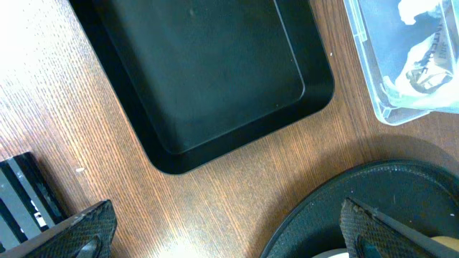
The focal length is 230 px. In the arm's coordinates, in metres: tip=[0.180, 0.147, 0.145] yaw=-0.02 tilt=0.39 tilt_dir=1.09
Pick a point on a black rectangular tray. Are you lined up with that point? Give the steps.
Black rectangular tray: at (216, 64)
Going straight down, the gripper lands at: (204, 146)
Gap right in the picture ≈ 0.013 m
Gap up in the picture ≈ 0.085 m
Picture right, in the arm's axes = (cos(yaw), sin(yaw)) = (cos(-0.02), sin(-0.02)) = (1.000, -0.020)
Picture up, in the arm's axes = (-sin(yaw), cos(yaw)) = (0.020, 1.000)
Move = gap right × picture right + gap up × picture up = 0.013 × (1.000, -0.020) + 0.085 × (0.020, 1.000) = (0.015, 0.085) m
Target = tip + move = (0.180, 0.147) + (0.015, 0.085) = (0.195, 0.232) m
Length of the move = √(0.015² + 0.085²) = 0.086 m
Lined up (within 0.02 m)? 0.086 ≥ 0.02, so no
